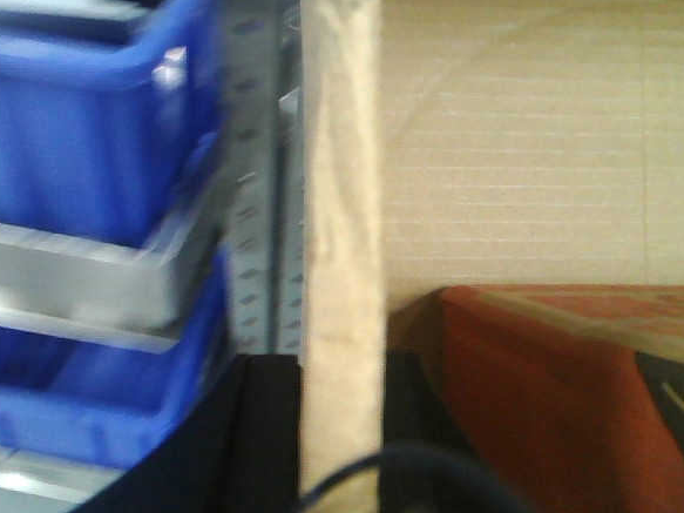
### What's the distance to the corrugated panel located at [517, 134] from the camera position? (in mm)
About 266 mm

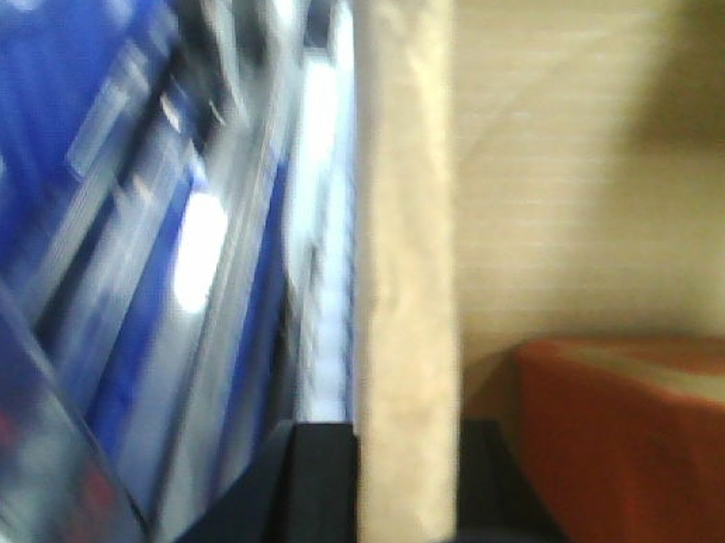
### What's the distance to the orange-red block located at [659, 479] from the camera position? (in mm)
About 173 mm

